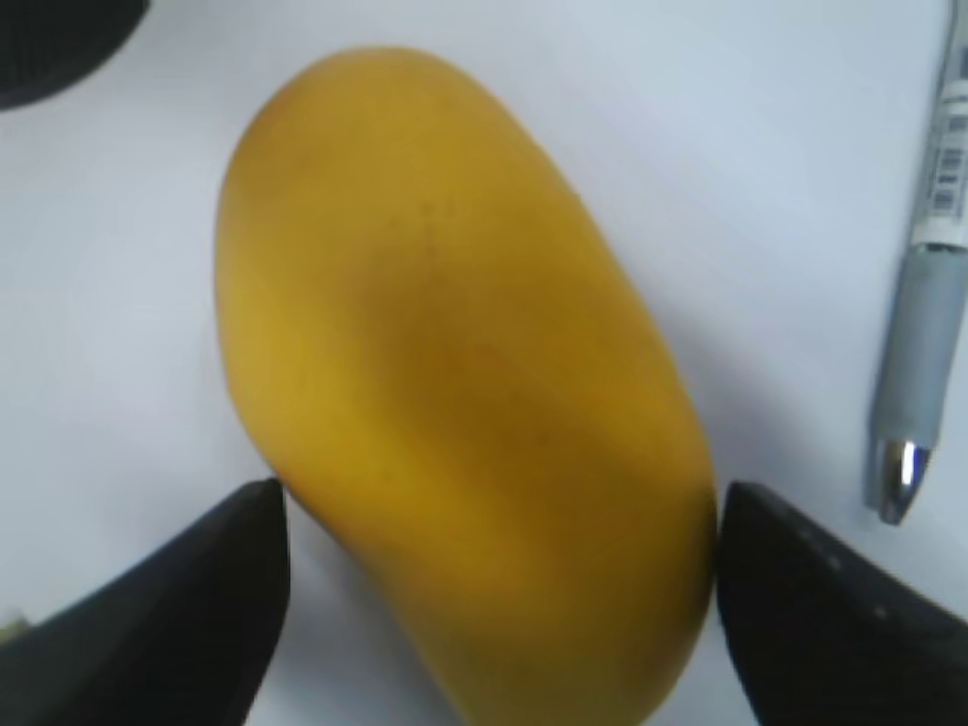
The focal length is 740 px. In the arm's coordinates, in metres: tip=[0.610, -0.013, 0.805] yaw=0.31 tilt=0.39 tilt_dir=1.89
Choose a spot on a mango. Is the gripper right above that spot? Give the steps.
Mango: at (456, 409)
Spot straight below the gripper: (498, 531)
Error right in the picture ≈ -0.006 m
Error up in the picture ≈ 0.022 m
Picture right, in the arm's axes = (cos(yaw), sin(yaw)) = (cos(0.31), sin(0.31)) = (0.952, 0.305)
Picture up, in the arm's axes = (-sin(yaw), cos(yaw)) = (-0.305, 0.952)
Move = error right · picture right + error up · picture up = -0.006 · (0.952, 0.305) + 0.022 · (-0.305, 0.952) = (-0.012, 0.019) m
Goal = tip + move = (0.610, -0.013) + (-0.012, 0.019) = (0.598, 0.006) m
Distance to move = √((-0.012)² + 0.019²) = 0.022 m
Lined up (within 0.02 m)? 0.022 ≥ 0.02, so no
